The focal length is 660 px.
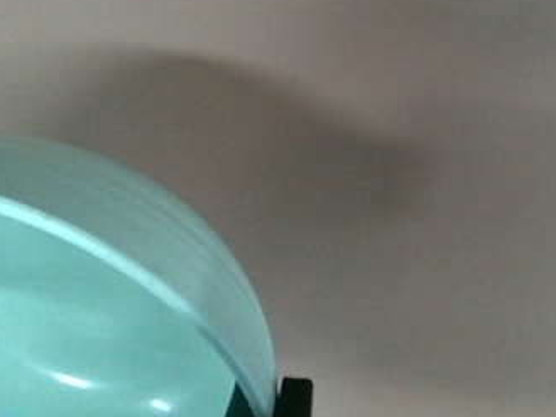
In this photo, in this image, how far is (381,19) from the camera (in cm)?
19.7

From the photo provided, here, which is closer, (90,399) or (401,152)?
(90,399)

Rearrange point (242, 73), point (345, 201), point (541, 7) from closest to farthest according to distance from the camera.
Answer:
1. point (541, 7)
2. point (242, 73)
3. point (345, 201)

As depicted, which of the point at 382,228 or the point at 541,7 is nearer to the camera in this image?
the point at 541,7

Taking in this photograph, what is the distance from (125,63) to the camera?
0.222 metres

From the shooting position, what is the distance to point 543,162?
0.212 m

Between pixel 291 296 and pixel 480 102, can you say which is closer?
pixel 480 102

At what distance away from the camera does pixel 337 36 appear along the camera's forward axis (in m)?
0.202

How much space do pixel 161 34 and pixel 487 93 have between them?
10.7 centimetres

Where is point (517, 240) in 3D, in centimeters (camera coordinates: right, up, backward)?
(8.6, -1.1, -23.0)

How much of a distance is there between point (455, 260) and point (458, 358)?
5.1 cm

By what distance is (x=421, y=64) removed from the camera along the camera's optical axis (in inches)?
7.95

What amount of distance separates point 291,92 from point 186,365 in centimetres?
9.2

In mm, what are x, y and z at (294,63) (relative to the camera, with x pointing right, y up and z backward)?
(6, 47, -210)

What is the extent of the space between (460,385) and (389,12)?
163 millimetres

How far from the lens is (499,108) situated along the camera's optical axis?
20.5cm

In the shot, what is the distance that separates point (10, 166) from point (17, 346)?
80 millimetres

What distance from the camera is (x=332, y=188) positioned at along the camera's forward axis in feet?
0.765

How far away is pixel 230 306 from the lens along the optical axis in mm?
134

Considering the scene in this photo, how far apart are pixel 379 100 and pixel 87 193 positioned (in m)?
0.115

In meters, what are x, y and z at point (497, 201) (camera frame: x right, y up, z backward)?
(0.077, 0.002, -0.223)

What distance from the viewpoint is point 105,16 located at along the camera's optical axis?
0.701 feet

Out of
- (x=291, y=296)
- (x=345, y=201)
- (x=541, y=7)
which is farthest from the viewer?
(x=291, y=296)
